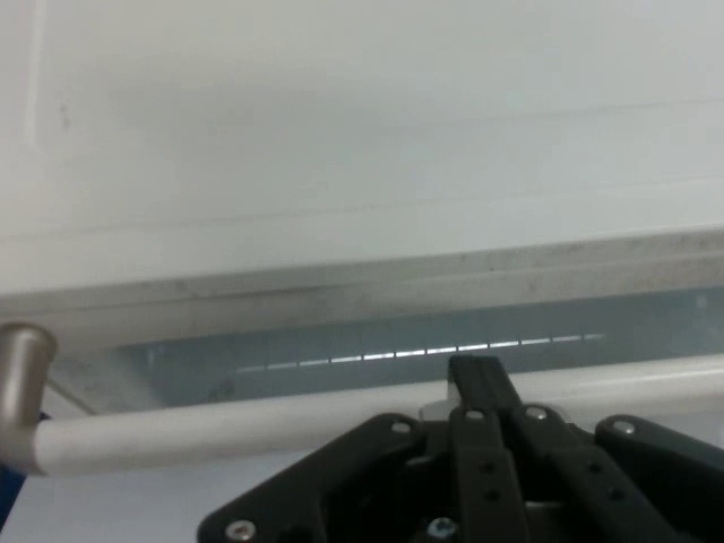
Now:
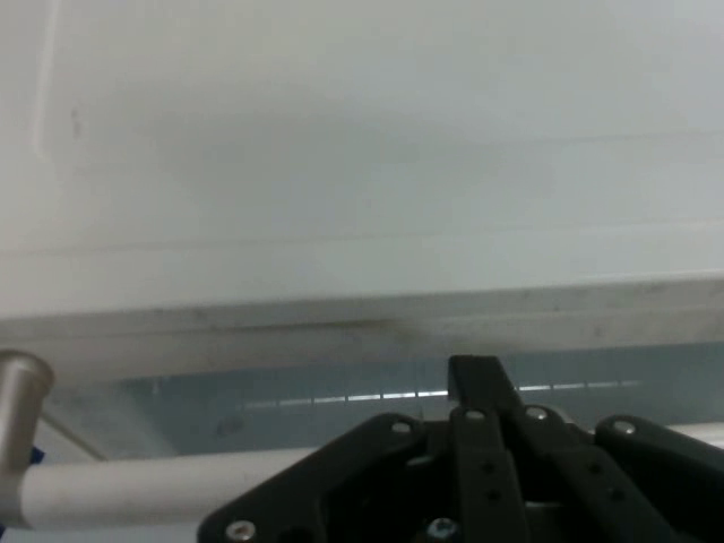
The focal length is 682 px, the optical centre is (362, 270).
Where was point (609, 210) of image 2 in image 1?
[543, 179]
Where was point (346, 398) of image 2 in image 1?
[330, 361]
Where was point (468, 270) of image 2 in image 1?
[418, 237]
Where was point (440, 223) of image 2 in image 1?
[393, 196]
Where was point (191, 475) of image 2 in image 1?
[182, 424]
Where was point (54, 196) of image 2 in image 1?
[47, 184]
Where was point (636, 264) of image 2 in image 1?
[565, 225]
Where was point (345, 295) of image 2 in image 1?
[310, 263]
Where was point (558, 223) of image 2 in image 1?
[497, 192]
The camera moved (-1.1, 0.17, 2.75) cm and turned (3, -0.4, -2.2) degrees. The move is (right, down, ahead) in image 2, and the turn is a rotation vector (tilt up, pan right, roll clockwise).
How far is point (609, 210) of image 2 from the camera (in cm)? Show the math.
In image 1: (543, 179)
Lens distortion: small
Corrected for the turn = (543, 179) rotated by (-3, 0.4, 2.2) degrees = (550, 222)
Parallax in x = 550 − 609 = -59 px
Pixels from centre = 550 − 362 = 188 px
Depth = (focal length × move right − pixels from centre × move ahead) / parallax = (682 × (-1.1) − 188 × 2.75) / (-59) = (-750.2 − 517) / (-59) = -1267.2 / (-59) = 21.5 cm
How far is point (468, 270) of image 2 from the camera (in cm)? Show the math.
In image 1: (418, 237)
Lens distortion: small
Corrected for the turn = (418, 237) rotated by (-3, 0.4, 2.2) degrees = (423, 275)
Parallax in x = 423 − 468 = -45 px
Pixels from centre = 423 − 362 = 61 px
Depth = (focal length × move right − pixels from centre × move ahead) / parallax = (682 × (-1.1) − 61 × 2.75) / (-45) = (-750.2 − 167.75) / (-45) = -917.95 / (-45) = 20.4 cm
